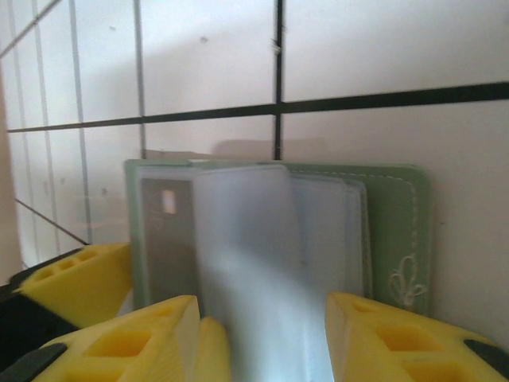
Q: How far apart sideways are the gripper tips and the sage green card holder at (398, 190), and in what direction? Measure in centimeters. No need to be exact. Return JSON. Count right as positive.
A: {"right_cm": 4}
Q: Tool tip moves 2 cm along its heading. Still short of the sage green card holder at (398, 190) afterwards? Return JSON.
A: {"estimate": false}
